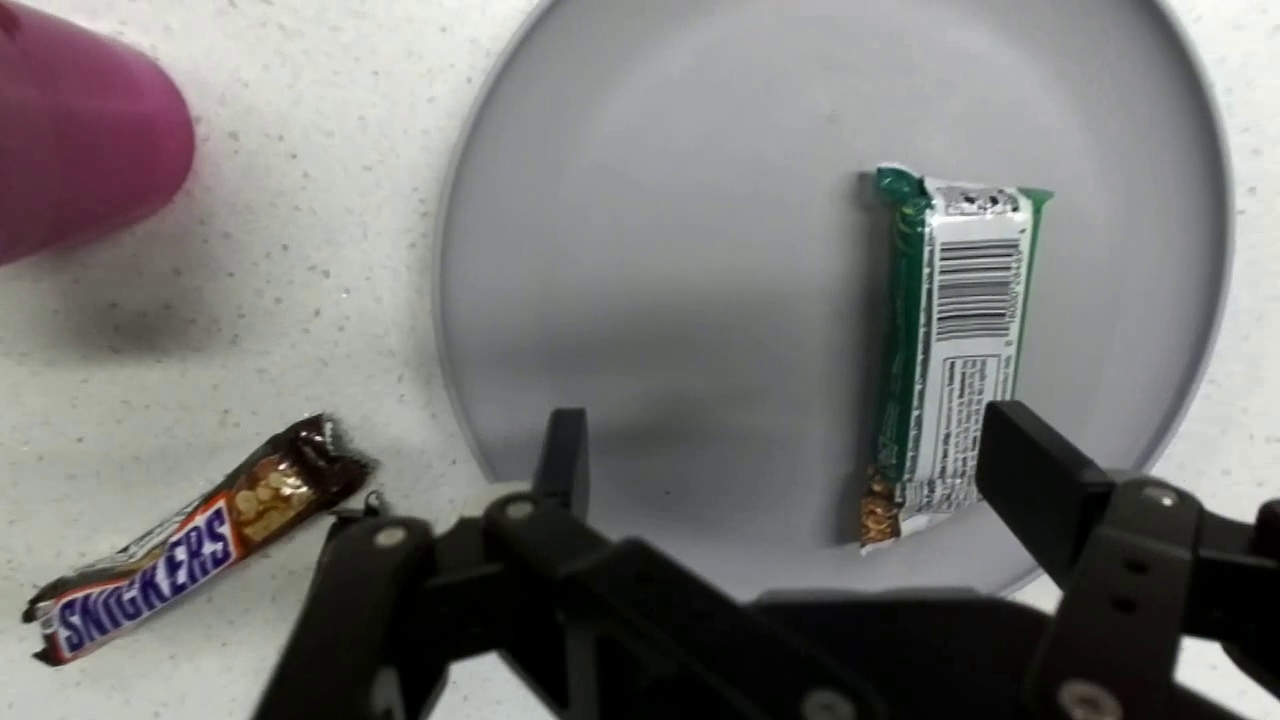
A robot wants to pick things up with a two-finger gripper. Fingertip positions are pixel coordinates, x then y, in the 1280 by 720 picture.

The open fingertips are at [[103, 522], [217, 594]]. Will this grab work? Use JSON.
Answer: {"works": true}

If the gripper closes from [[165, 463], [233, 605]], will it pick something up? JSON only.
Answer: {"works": true}

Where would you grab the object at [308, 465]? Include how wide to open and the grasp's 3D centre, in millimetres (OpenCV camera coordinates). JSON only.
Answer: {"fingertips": [[167, 484], [243, 578]], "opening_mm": 44, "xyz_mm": [-162, 67, 269]}

